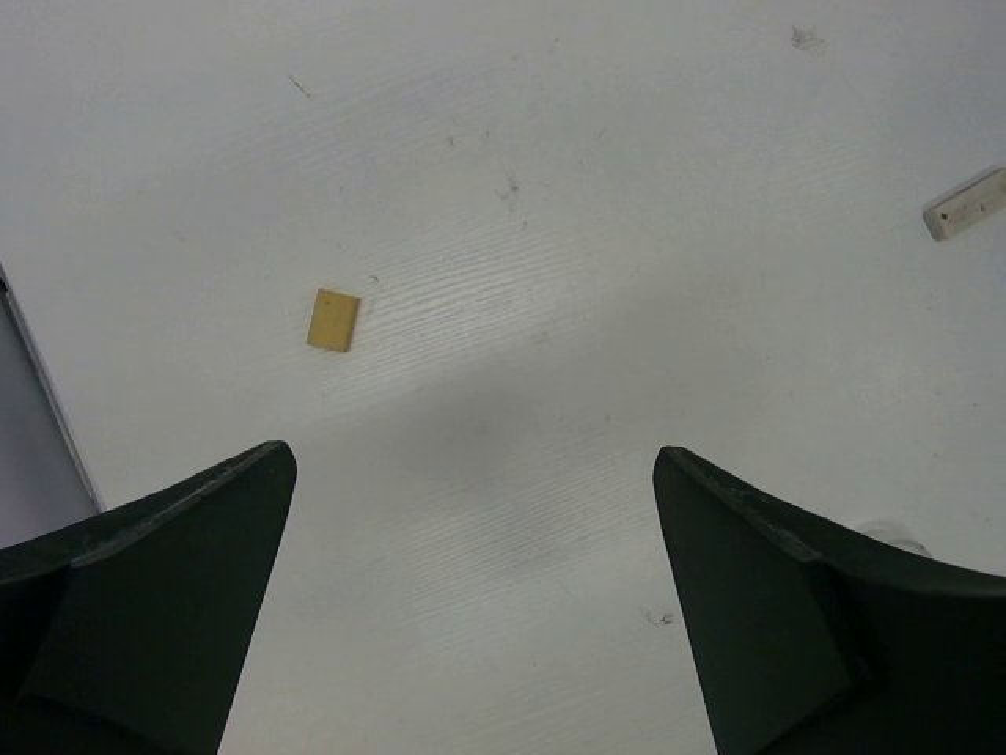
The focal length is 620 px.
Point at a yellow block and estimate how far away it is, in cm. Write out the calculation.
Position in the image: (334, 320)
Endpoints: (326, 350), (339, 293)
Span in the image = √((339 - 326)² + (350 - 293)²) = 58 px
Actual span ≈ 3.3 cm
Depth = focal length × actual span / span in the image = 620 × 3.3 / 58 = 35.3 cm
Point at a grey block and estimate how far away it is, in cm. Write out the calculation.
Position in the image: (964, 203)
Endpoints: (959, 186), (979, 221)
Span in the image = √((979 - 959)² + (221 - 186)²) = 40 px
Actual span ≈ 2.5 cm
Depth = focal length × actual span / span in the image = 620 × 2.5 / 40 = 38.8 cm
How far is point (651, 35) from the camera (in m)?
0.354
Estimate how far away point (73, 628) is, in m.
0.073
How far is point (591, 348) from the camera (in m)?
0.363
